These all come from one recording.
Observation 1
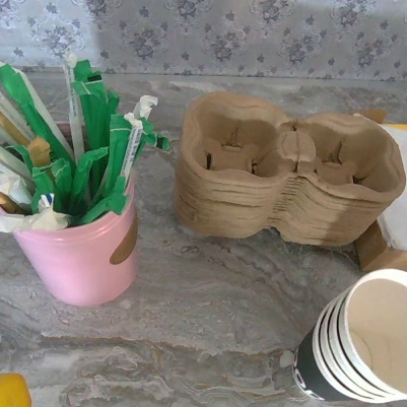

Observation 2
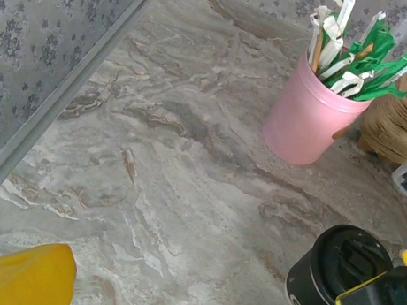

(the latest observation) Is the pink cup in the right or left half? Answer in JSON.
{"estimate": "right"}

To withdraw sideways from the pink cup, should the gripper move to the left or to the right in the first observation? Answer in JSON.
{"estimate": "right"}

